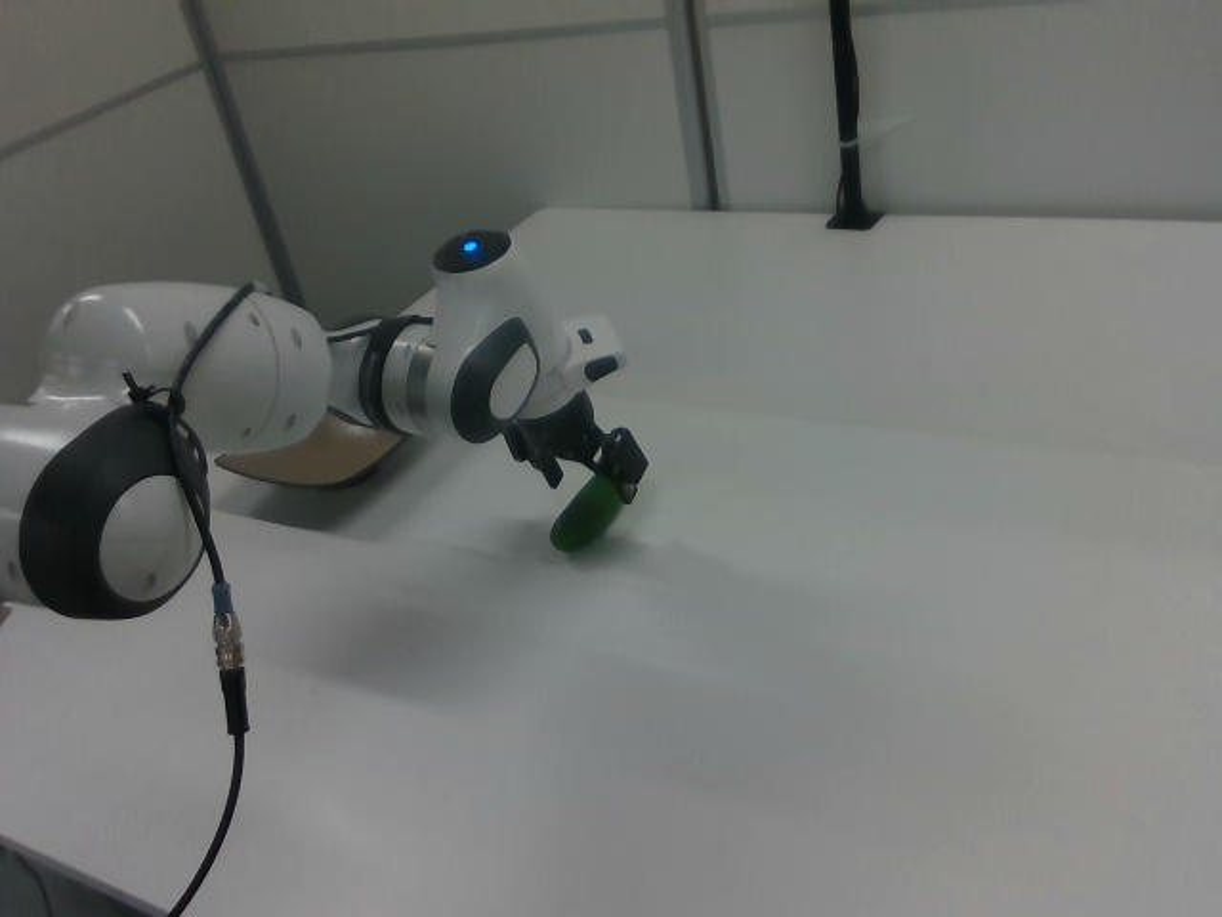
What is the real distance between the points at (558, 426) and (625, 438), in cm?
7.1
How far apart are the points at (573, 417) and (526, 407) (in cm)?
5.6
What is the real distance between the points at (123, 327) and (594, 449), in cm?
55.0
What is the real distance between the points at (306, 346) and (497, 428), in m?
0.245
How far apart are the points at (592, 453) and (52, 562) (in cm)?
62.7
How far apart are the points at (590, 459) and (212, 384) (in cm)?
50.8
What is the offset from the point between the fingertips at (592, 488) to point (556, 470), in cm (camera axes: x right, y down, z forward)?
-3.9, -1.8, 1.3
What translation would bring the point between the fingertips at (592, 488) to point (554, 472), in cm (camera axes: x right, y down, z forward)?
-4.1, -1.6, 1.0
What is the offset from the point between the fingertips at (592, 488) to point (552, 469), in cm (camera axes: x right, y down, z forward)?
-4.3, -2.0, 0.5
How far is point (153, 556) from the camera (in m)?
0.604
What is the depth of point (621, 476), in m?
1.164
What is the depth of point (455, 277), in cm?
95.3
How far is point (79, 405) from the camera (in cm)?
64.5
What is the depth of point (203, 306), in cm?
70.5
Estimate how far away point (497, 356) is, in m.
0.949
